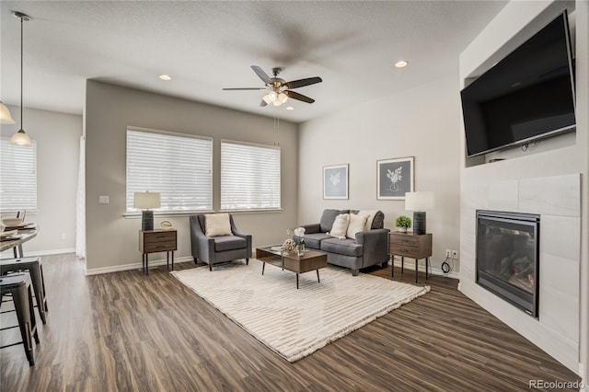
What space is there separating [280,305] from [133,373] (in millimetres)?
1553

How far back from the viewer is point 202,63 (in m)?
3.93

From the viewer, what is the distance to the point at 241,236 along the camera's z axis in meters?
5.18

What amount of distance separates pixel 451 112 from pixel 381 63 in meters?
1.39

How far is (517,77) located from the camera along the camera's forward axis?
2633 mm

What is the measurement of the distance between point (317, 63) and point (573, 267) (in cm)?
346

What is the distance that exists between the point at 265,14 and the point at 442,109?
3098 mm

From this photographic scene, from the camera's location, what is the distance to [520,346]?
2.35m

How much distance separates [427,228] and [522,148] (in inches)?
81.1

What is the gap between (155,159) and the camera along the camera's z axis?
5199 millimetres

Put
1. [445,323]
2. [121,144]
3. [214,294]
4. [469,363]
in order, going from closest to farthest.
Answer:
[469,363] → [445,323] → [214,294] → [121,144]

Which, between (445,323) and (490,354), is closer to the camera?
(490,354)

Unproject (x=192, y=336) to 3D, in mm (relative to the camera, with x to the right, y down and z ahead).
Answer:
(-915, 1263, 2564)

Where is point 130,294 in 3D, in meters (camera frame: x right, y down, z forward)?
(-2.12, 1.26, 3.67)

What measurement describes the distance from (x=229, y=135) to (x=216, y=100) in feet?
2.60

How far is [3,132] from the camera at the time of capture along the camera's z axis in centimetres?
559

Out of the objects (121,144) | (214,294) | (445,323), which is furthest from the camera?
(121,144)

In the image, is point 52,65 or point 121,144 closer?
point 52,65

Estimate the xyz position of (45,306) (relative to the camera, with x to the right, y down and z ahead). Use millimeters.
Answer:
(-2695, 1200, 3084)

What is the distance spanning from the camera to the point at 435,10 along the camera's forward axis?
2809mm

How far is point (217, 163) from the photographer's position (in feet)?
19.4
